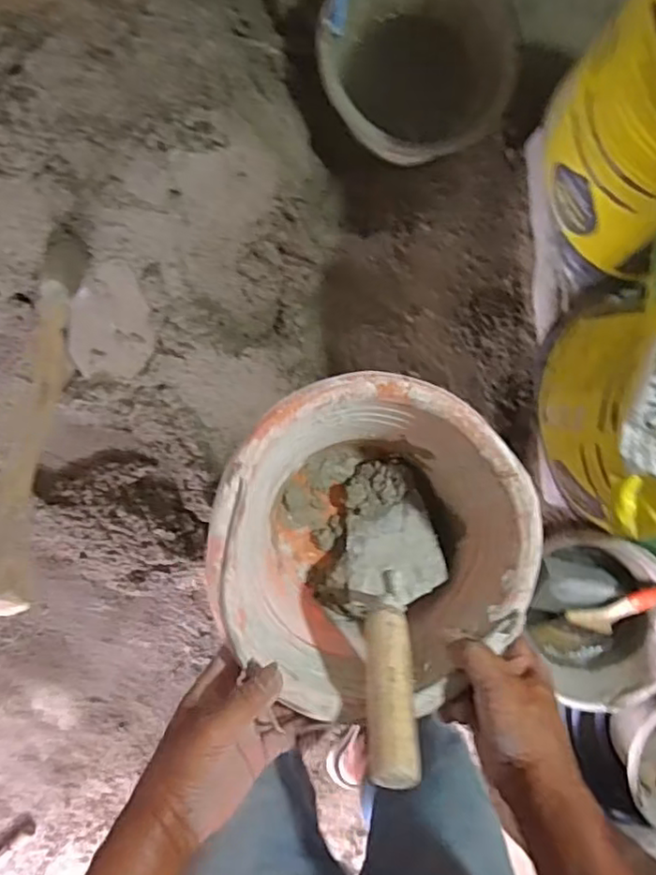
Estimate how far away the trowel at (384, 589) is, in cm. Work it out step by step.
Edge pixels: (384, 506), (416, 786)
Physical size ≈ 22.9 cm
Apparent size = √((416 - 384)² + (786 - 506)²) = 282 px
Focal length ≈ 630 px
Distance = focal length · physical size / apparent size = 630 · 22.9 / 282 = 51.2 cm
